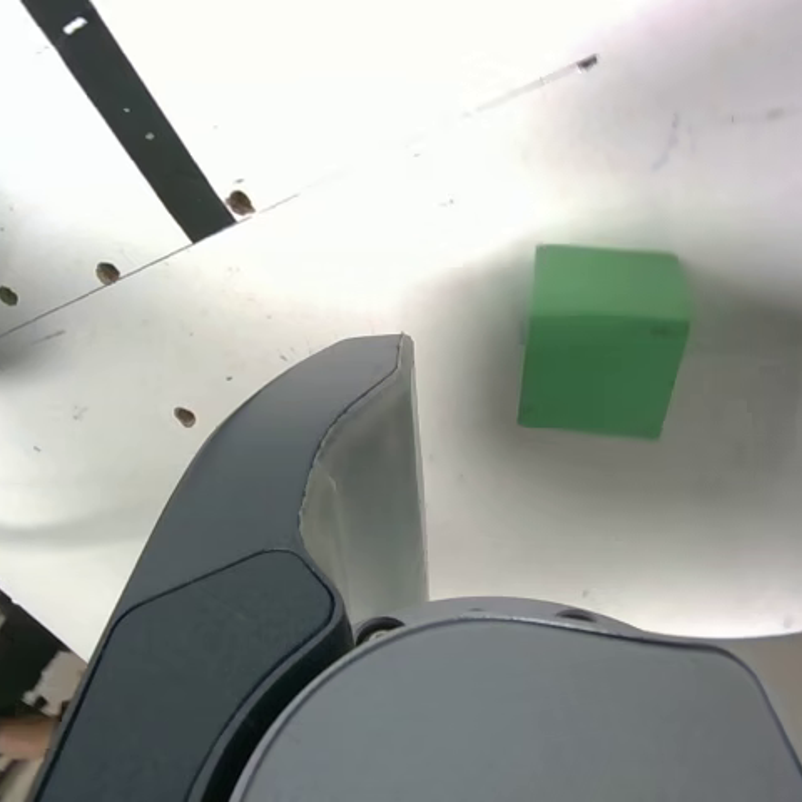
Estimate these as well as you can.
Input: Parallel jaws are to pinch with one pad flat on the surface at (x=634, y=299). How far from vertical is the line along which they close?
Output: Approximately 89°
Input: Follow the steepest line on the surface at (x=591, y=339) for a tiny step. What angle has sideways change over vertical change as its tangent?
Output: Approximately 85°
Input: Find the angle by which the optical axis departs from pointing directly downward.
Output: Approximately 40°
